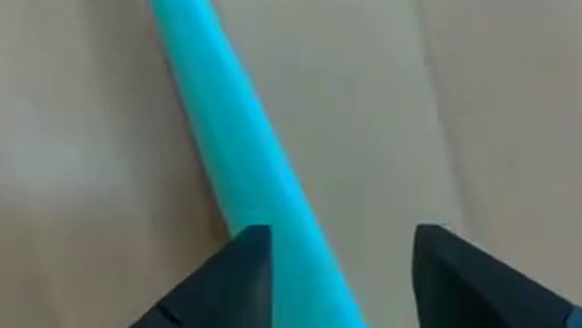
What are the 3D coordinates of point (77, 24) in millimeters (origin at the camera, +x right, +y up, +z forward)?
(-46, 30, 137)

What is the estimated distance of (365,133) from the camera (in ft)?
0.478

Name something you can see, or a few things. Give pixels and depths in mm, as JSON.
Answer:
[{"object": "spoon", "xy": [241, 174], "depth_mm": 128}]

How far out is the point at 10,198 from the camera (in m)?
0.136

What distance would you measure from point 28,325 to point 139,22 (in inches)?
2.70

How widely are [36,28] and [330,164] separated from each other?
0.070 meters

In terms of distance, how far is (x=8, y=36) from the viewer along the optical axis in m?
0.136

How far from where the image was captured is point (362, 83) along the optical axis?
0.477 feet

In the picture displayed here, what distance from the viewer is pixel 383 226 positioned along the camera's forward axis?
0.146 m

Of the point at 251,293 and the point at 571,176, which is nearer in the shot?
the point at 251,293

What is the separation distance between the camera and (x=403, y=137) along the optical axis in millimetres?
147

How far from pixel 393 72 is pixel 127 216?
67 mm

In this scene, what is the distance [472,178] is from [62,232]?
0.092m

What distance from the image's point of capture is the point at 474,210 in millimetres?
149

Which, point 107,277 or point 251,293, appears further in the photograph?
point 107,277

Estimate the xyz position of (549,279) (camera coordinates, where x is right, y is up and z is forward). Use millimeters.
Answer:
(61, -27, 152)

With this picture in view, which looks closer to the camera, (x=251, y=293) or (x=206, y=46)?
(x=251, y=293)

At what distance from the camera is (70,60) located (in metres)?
0.137
